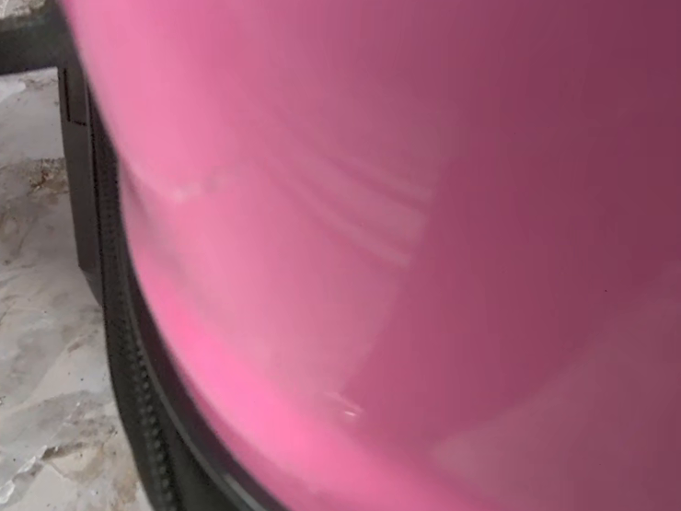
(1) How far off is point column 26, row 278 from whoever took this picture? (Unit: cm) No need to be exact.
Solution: 25 centimetres
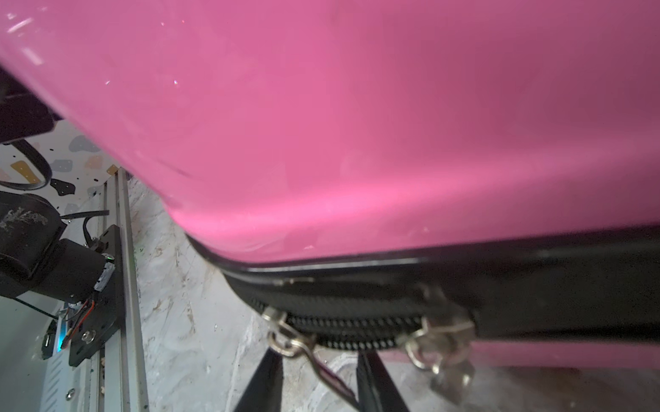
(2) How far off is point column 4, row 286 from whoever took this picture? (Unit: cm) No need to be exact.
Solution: 28 centimetres
